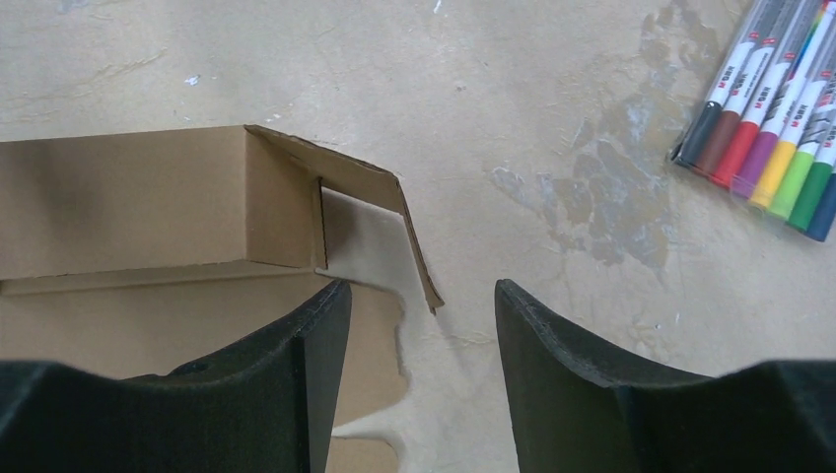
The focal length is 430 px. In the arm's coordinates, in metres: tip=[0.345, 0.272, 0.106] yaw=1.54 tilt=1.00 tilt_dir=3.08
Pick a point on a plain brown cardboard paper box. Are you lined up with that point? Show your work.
Plain brown cardboard paper box: pixel (175, 221)
Where the gripper would land, going straight down: (415, 287)
Error right in the picture ≈ -0.084 m
Error up in the picture ≈ 0.022 m
Picture right, in the arm's axes = (cos(yaw), sin(yaw)) = (cos(1.54), sin(1.54)) = (0.031, 1.000)
Picture up, in the arm's axes = (-sin(yaw), cos(yaw)) = (-1.000, 0.031)
Move = error right * picture right + error up * picture up = -0.084 * (0.031, 1.000) + 0.022 * (-1.000, 0.031) = (-0.025, -0.083) m
Goal = tip + move = (0.345, 0.272) + (-0.025, -0.083) = (0.320, 0.189) m
Distance to move = sqrt((-0.025)^2 + (-0.083)^2) = 0.087 m
Lined up (within 0.02 m)? 0.087 >= 0.02, so no
